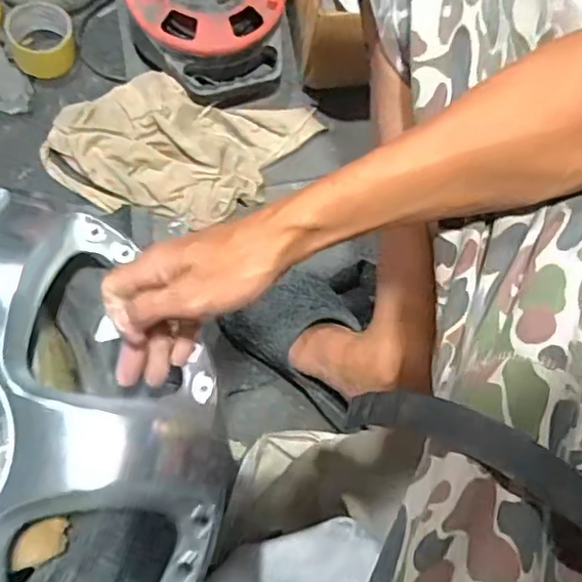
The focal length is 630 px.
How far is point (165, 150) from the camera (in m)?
0.765
